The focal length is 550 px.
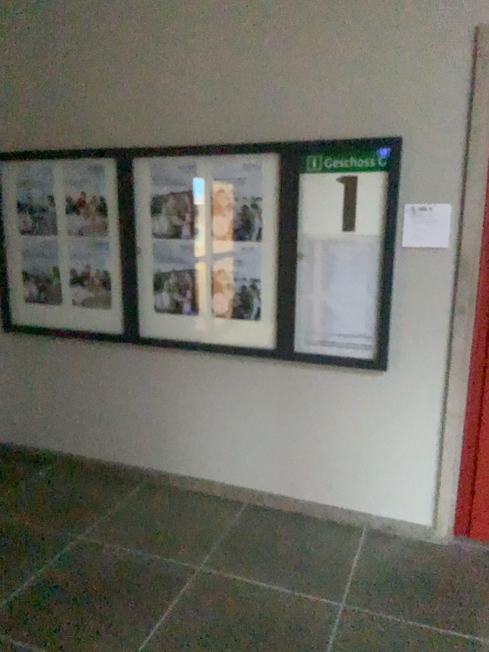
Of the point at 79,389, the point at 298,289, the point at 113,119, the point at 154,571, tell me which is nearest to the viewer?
the point at 154,571

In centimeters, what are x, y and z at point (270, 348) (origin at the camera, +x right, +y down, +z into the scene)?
(14, 12, 302)

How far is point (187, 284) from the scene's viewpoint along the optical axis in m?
3.14

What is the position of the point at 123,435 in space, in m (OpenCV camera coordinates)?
(-0.77, 0.70, 3.52)

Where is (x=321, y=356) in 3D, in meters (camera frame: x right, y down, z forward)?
(0.41, 0.16, 2.92)

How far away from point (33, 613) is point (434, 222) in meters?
2.47

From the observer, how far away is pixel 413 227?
8.74ft

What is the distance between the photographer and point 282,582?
8.31 feet

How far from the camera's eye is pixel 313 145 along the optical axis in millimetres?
2717

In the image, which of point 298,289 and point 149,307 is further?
point 149,307

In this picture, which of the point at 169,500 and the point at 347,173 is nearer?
the point at 347,173

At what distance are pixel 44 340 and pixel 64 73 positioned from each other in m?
1.64

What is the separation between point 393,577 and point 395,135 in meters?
2.06

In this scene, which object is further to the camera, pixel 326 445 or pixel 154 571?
pixel 326 445

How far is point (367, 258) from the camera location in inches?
109

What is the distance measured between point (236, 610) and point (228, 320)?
1441 millimetres

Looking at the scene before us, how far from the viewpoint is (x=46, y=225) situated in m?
3.43

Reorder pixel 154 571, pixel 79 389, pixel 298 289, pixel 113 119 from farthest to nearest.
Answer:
pixel 79 389, pixel 113 119, pixel 298 289, pixel 154 571

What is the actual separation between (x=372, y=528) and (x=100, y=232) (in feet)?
7.42

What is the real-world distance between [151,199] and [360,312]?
4.34ft

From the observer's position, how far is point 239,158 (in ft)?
9.48

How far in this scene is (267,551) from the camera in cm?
275

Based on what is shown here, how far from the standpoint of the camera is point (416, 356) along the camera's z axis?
2.77m
